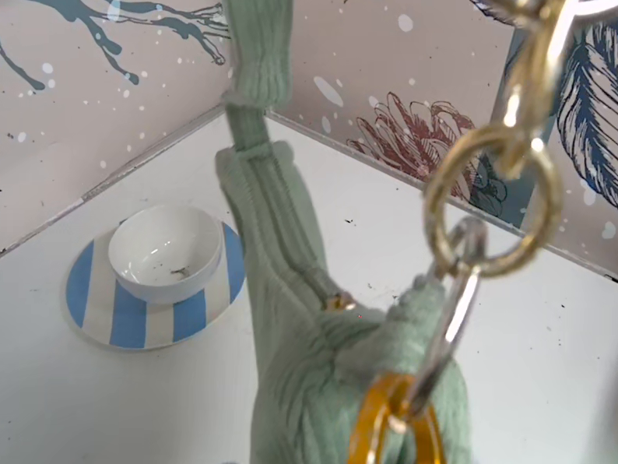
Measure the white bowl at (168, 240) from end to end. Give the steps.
True size ≈ 12.0 cm
Opposite edges: (108, 254), (222, 254)
Size in pixels = 222 - 108 = 114 px
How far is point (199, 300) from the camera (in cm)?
60.3
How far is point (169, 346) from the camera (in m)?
0.564
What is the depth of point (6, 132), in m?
0.655
